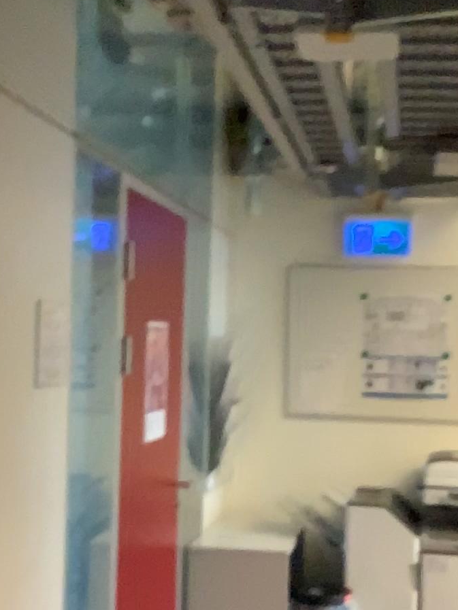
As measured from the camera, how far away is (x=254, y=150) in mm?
4435

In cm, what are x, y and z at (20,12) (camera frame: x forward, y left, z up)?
(255, 48, 67)

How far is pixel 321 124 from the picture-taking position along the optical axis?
3361 mm

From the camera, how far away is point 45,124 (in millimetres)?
2786

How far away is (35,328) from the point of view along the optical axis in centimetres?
271

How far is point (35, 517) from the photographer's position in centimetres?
272

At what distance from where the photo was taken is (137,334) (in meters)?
3.51

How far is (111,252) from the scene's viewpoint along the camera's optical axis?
3369 millimetres

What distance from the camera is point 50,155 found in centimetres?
283

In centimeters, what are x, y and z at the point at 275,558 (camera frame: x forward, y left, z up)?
(447, -19, -104)

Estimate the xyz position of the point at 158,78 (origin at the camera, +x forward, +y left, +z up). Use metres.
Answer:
(4.83, 0.31, 0.98)

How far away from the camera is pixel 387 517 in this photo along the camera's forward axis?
4.77m
